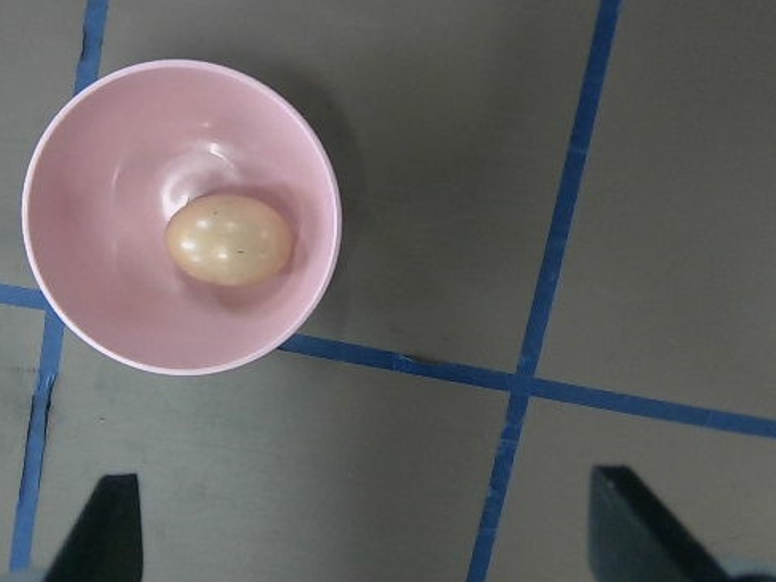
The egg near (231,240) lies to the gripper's left.
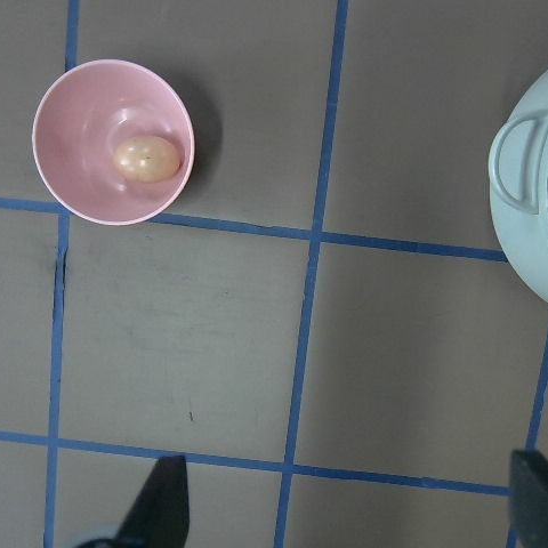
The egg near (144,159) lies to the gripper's left.
